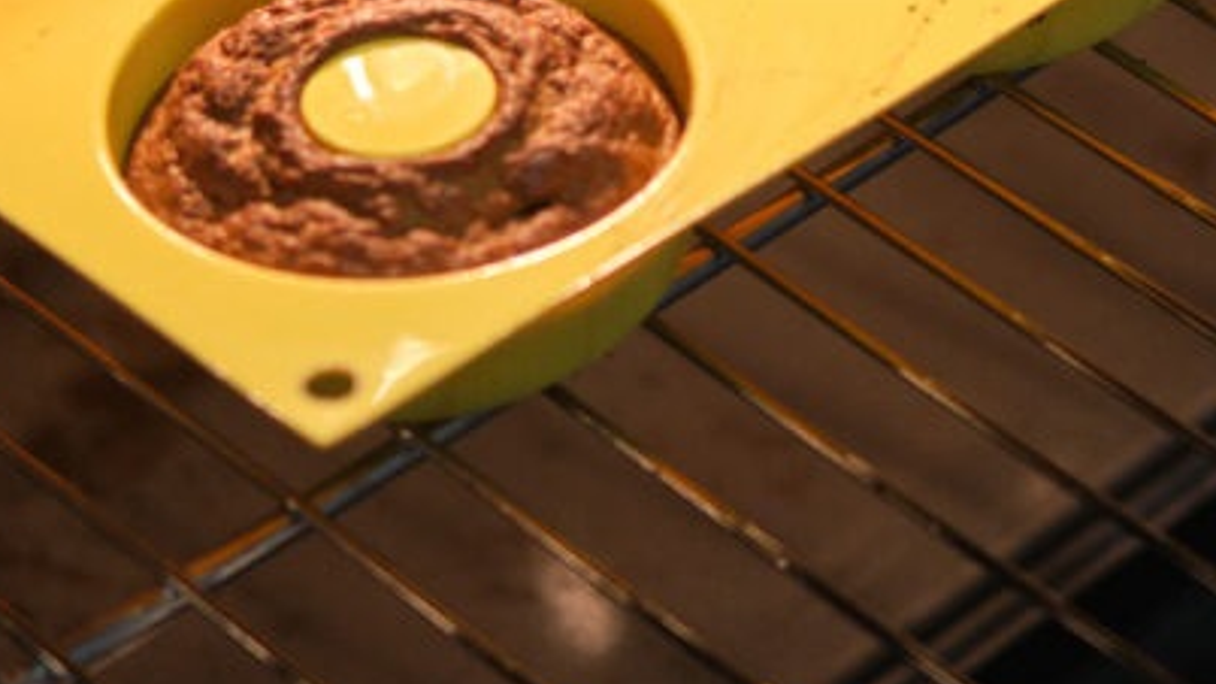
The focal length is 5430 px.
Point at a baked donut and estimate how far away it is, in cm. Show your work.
Location: (403, 201)
Endpoints: (125, 164), (670, 110)
Size in the image = √((670 - 125)² + (164 - 110)²) = 548 px
Actual size ≈ 7.0 cm
Depth = focal length · actual size / size in the image = 5430 · 7.0 / 548 = 69.4 cm
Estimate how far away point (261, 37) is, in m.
0.708
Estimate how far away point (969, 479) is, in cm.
84.1
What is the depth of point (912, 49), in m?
0.698
